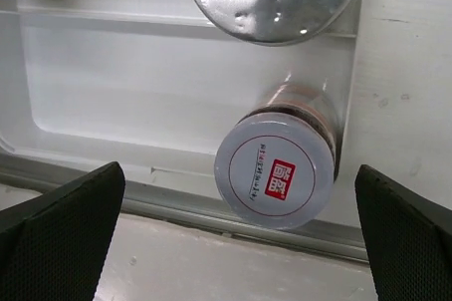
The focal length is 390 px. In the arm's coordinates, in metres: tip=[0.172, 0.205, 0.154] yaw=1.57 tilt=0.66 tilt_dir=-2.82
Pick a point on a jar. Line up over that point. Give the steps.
Jar: at (276, 159)
Where the gripper would land: (264, 140)
Offset right in the picture ≈ 0.006 m
Offset up in the picture ≈ -0.010 m
Picture right, in the arm's axes = (cos(yaw), sin(yaw)) = (cos(1.57), sin(1.57)) = (0.001, 1.000)
Picture up, in the arm's axes = (-sin(yaw), cos(yaw)) = (-1.000, 0.001)
Move = offset right × picture right + offset up × picture up = 0.006 × (0.001, 1.000) + (-0.010) × (-1.000, 0.001) = (0.010, 0.006) m
New position = tip + move = (0.172, 0.205) + (0.010, 0.006) = (0.182, 0.211) m
Length of the move = √(0.010² + 0.006²) = 0.012 m
Lined up to begin with (within 0.02 m)? 0.012 < 0.02, so yes
